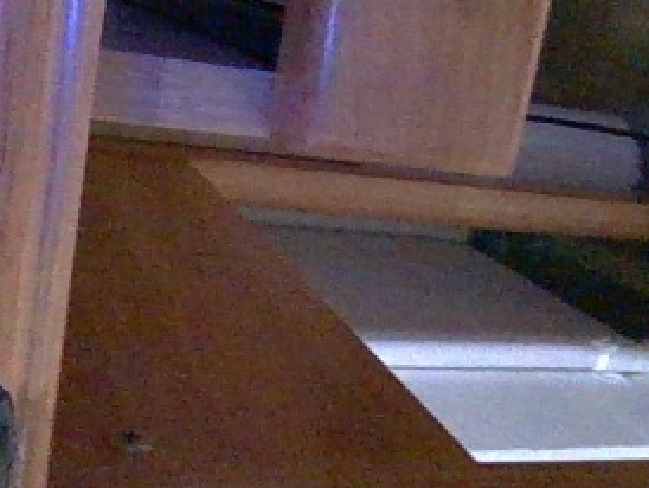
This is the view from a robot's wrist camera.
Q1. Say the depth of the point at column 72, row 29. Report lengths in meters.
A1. Somewhere near 0.138 meters.

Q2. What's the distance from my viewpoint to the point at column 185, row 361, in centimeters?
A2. 29.9 centimeters from the camera.

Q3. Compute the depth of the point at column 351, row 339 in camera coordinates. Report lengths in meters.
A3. 0.348 meters.

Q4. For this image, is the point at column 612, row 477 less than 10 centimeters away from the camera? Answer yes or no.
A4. No

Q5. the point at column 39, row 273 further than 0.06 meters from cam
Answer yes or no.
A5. Yes

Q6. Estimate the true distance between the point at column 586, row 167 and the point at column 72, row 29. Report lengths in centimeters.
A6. It's about 74.7 centimeters.

